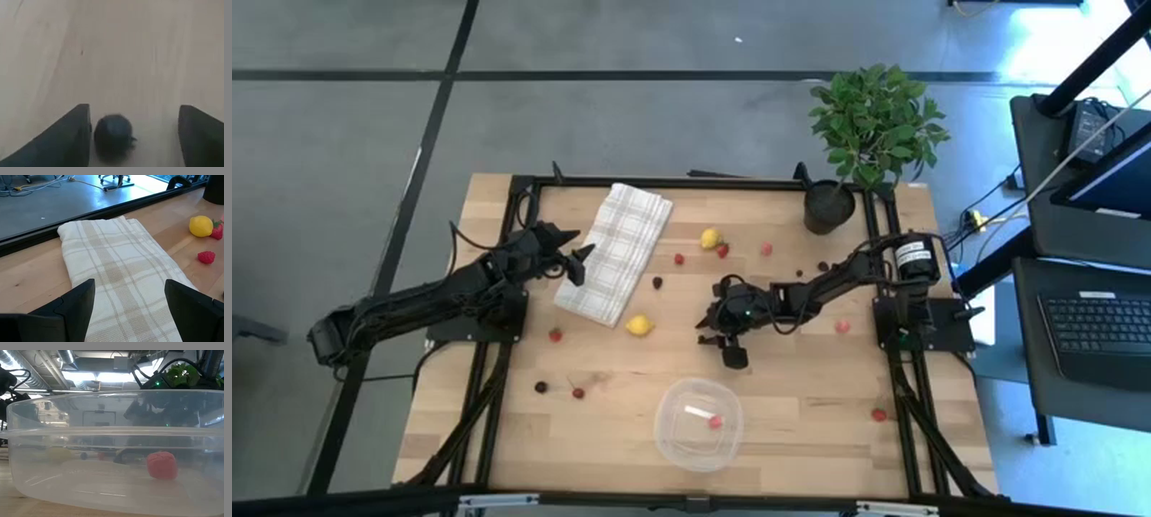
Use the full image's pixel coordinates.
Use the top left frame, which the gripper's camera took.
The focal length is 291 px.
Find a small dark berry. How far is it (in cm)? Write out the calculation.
Pixel: (113, 135)
Edges: (106, 116), (120, 160)
Span in the image = √((120 − 106)² + (160 − 116)²) = 46 px
Actual span ≈ 1.7 cm
Distance = focal length × actual span ÷ span in the image = 291 × 1.7 ÷ 46 = 10.8 cm
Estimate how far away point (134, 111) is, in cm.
11.6
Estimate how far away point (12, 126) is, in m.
0.114
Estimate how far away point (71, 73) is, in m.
0.126
